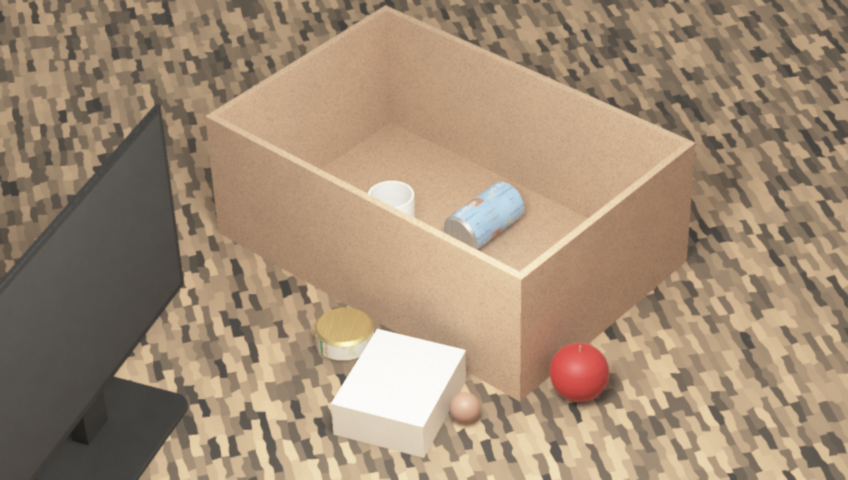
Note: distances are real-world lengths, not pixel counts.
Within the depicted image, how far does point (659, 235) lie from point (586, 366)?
279 mm

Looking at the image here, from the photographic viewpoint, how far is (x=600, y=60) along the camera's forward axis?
337.9 centimetres

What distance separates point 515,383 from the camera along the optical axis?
269.4 cm

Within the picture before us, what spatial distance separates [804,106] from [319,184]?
93.0 cm

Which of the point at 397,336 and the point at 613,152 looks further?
the point at 613,152

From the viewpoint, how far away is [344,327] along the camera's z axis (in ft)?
9.146

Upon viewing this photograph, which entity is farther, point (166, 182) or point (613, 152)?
point (613, 152)

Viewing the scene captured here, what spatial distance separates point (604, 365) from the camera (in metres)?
2.675

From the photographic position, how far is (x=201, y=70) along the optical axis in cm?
338.5

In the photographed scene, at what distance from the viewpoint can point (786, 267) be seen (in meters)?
2.924

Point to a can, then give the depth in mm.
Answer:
(343, 333), 2777 mm

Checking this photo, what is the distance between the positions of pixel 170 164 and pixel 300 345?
1.666 ft

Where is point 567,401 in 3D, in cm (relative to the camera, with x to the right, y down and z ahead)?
(19.9, 22.4, 270.6)

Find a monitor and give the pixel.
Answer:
(92, 324)

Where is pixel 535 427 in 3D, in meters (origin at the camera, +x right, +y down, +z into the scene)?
(0.153, 0.257, 2.667)

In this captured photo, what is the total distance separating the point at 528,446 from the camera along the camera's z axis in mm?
2639

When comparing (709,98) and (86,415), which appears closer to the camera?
(86,415)

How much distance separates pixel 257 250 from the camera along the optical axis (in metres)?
2.974

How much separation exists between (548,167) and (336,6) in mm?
694
